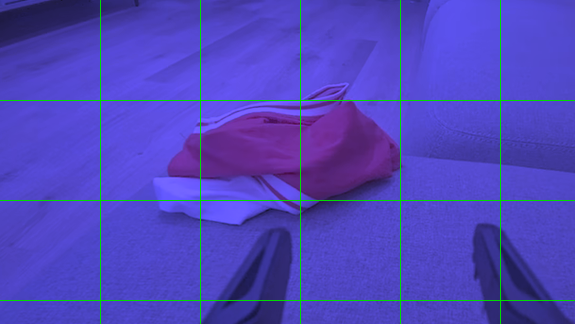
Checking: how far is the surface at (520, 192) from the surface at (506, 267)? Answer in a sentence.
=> The straight-line distance between the surface at (520, 192) and the surface at (506, 267) is 32.5 centimetres.
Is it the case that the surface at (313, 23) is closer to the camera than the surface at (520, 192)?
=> no
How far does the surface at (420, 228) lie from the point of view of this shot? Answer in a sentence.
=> From the lens, the surface at (420, 228) is about 31.9 centimetres away.
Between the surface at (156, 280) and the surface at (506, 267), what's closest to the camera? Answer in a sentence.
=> Comparing how far the surface at (156, 280) and the surface at (506, 267) are from the camera, the nearer is the surface at (506, 267).
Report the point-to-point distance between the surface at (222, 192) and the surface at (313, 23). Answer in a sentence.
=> Measured point to point, the surface at (222, 192) and the surface at (313, 23) are 252.4 centimetres apart.
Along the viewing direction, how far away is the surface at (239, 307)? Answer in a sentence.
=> The distance from the camera to the surface at (239, 307) is 8.2 centimetres.
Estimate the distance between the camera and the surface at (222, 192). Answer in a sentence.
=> The picture puts the surface at (222, 192) at a depth of 35.1 centimetres.
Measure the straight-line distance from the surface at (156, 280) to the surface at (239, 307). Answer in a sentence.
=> From the surface at (156, 280) to the surface at (239, 307) it is 23.7 centimetres.
